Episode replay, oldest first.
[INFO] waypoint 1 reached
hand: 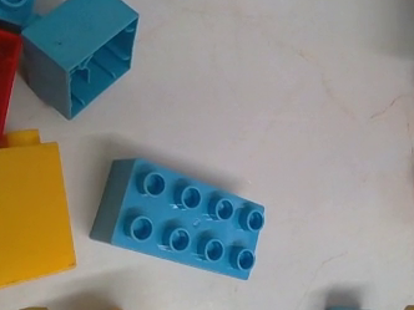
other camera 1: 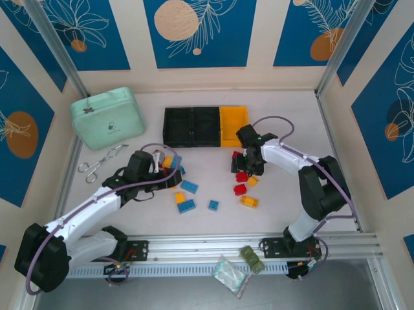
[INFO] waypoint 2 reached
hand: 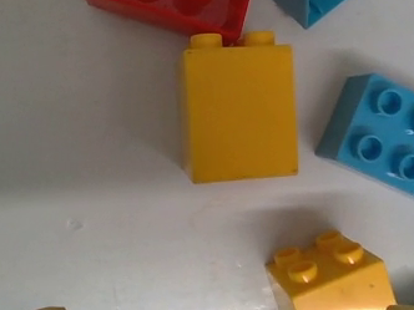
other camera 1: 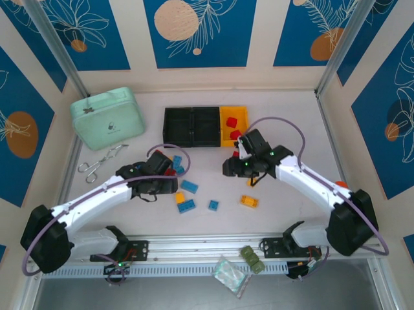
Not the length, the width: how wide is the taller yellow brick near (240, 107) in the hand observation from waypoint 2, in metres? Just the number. 0.033
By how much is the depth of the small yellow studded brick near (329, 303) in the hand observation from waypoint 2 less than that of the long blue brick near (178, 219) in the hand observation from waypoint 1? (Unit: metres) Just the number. 0.033
